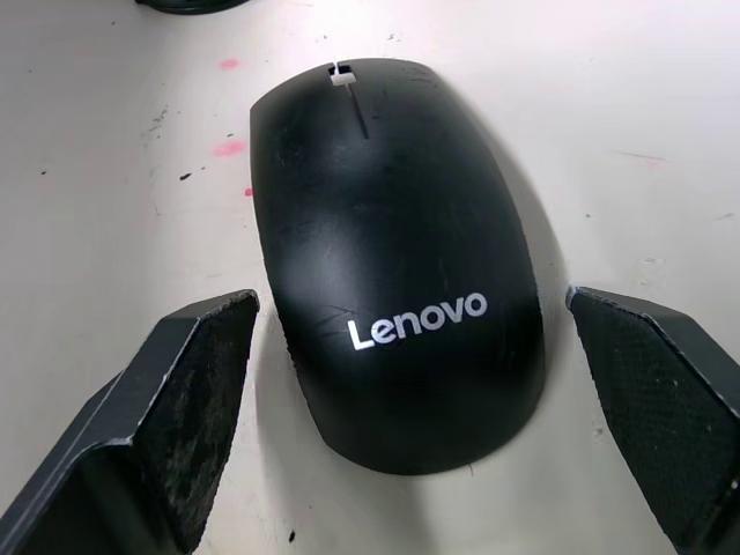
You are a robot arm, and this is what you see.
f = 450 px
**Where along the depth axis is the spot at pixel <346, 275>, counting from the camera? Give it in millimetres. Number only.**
86

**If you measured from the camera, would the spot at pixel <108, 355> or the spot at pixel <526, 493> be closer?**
spot at pixel <526, 493>

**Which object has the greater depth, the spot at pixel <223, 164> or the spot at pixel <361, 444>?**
spot at pixel <223, 164>

